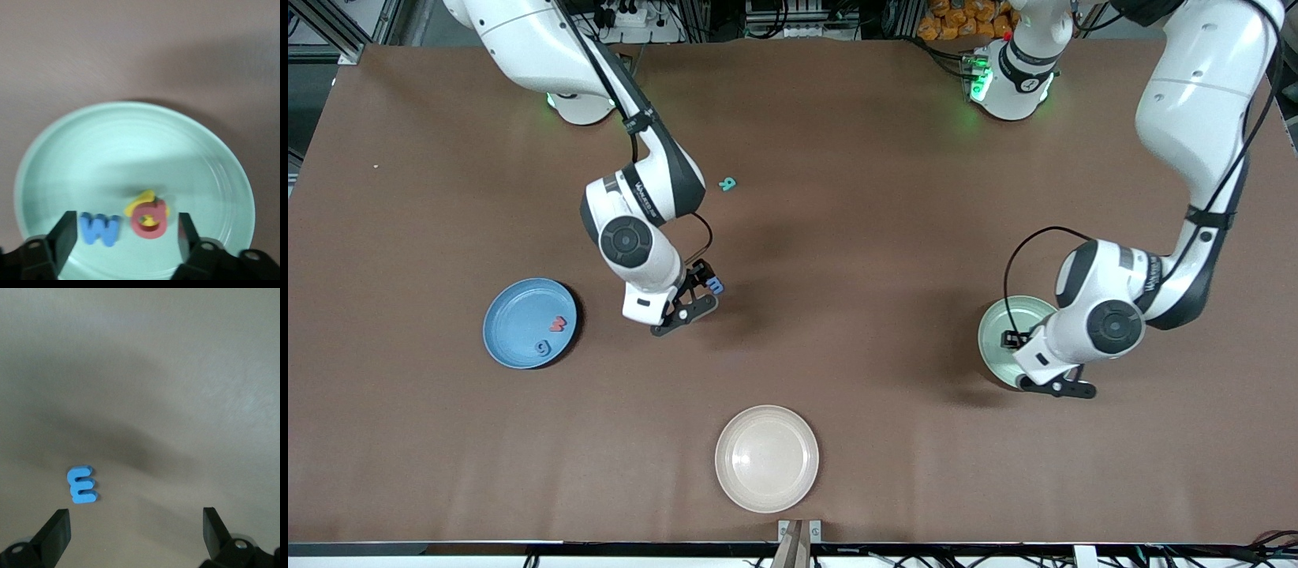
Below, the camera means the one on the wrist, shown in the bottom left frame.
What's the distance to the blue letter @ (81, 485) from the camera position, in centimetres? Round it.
Roughly 22 cm
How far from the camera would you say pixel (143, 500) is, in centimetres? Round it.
Roughly 23 cm
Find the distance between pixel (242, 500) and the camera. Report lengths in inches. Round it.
Roughly 9 in
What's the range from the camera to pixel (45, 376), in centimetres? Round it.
Roughly 21 cm
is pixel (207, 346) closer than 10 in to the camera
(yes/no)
Yes
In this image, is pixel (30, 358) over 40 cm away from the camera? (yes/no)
No
